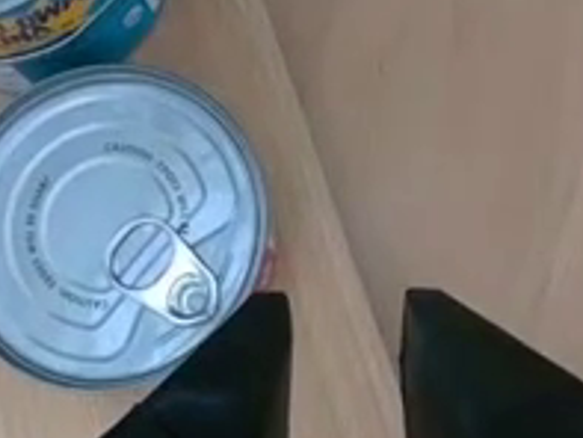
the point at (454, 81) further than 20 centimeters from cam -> Yes.
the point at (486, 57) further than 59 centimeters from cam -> No.
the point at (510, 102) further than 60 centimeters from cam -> No.
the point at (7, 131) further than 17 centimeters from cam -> Yes.
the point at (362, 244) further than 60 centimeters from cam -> No.
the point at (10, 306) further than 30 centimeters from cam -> No.
